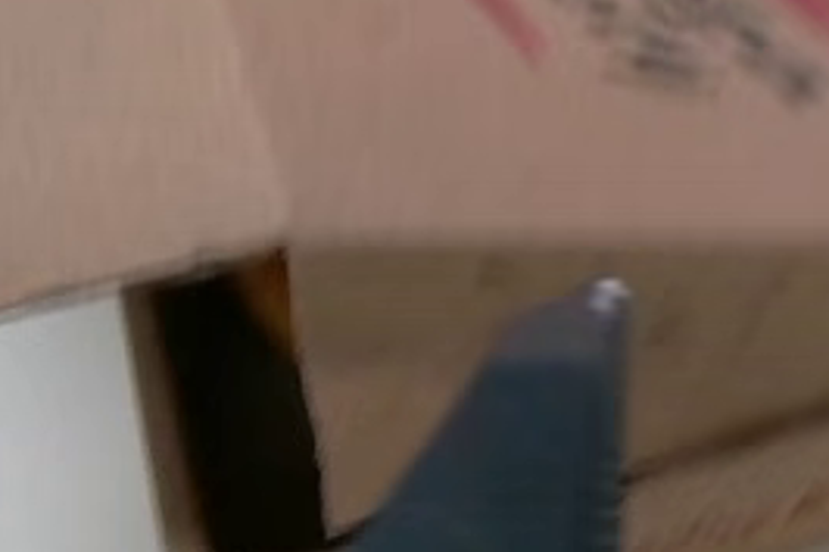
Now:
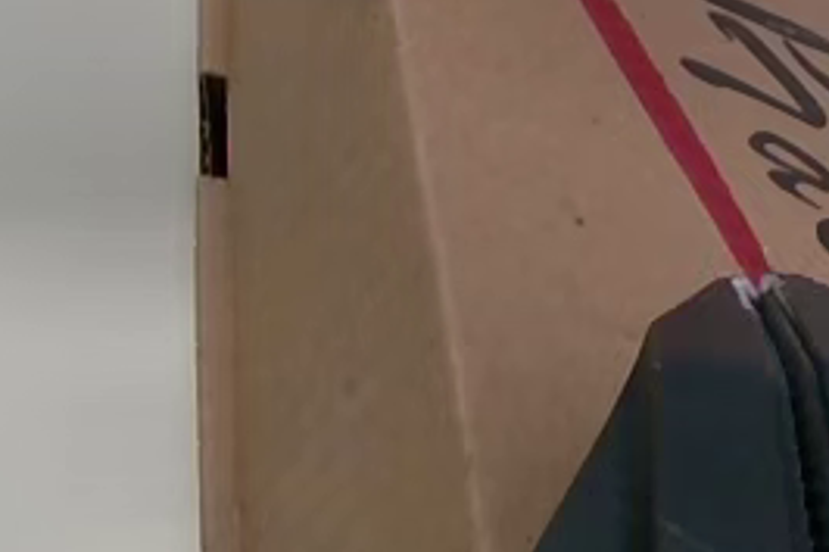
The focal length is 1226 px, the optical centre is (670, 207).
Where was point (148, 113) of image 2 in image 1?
hidden
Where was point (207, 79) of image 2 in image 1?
hidden
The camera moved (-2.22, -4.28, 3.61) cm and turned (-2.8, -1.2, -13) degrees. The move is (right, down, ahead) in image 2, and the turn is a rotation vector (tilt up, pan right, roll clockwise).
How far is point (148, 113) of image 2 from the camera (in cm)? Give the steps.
Same point in image 1: hidden, so can't triangulate
Estimated depth ≈ 20.1 cm
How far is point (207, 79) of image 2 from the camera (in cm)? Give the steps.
Same point in image 1: hidden, so can't triangulate
Estimated depth ≈ 17.8 cm
